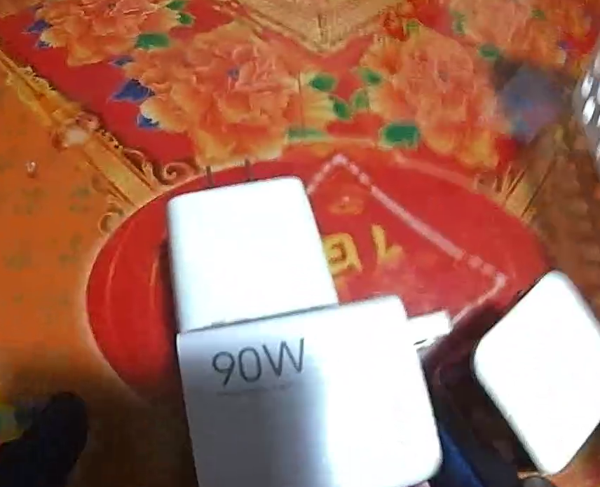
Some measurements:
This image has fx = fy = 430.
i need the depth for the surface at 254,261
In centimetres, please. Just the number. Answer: 12.6
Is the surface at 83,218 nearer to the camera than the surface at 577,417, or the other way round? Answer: surface at 577,417
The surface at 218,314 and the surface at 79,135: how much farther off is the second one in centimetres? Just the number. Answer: 6.2
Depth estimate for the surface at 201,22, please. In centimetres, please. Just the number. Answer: 22.3
